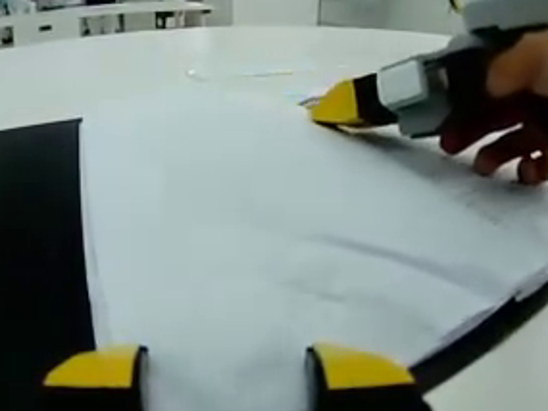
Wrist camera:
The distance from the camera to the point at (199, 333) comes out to 134 millimeters.
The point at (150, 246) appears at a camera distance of 175 millimeters.
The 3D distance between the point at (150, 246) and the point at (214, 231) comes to 30 millimeters.
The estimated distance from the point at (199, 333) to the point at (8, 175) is 185 millimeters.
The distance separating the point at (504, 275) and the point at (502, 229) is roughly 38 millimeters.
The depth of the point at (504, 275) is 156 millimeters.
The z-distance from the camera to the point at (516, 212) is 199 millimeters.
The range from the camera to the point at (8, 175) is 225 millimeters.
